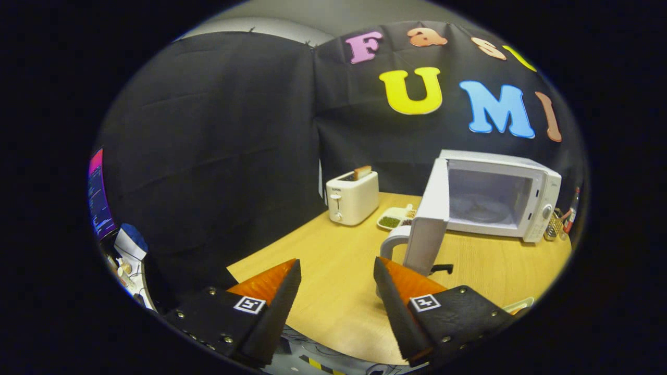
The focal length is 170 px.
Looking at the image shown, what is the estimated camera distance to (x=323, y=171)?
1.06 m

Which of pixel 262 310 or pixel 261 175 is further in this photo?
pixel 261 175

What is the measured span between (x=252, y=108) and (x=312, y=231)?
676 mm

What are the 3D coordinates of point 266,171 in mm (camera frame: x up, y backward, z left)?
(125, -749, 341)

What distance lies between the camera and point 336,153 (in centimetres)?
96.2

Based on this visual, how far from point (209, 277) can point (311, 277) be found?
24.44 inches

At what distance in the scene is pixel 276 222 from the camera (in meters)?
0.83

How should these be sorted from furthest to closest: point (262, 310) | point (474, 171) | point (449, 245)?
point (449, 245), point (474, 171), point (262, 310)

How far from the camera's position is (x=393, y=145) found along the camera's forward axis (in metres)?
0.77

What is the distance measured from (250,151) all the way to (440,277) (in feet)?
2.75

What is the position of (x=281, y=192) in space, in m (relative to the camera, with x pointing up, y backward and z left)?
(0.008, -0.835, 0.291)

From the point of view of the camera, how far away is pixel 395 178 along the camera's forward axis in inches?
32.51

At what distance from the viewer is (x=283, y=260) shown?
0.42 m

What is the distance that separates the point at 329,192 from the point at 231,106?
61.4cm

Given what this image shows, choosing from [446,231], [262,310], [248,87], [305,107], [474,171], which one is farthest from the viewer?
[305,107]

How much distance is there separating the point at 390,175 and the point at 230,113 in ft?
2.74

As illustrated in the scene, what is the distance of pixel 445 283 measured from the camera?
0.25 metres

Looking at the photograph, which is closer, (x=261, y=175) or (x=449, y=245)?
(x=449, y=245)

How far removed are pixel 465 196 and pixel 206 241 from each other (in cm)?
106.4

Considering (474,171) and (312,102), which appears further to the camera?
(312,102)

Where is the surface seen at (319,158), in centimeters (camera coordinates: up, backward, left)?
(25.3, -101.3, 11.6)

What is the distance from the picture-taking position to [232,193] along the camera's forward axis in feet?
2.08

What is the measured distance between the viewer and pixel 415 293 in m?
0.08
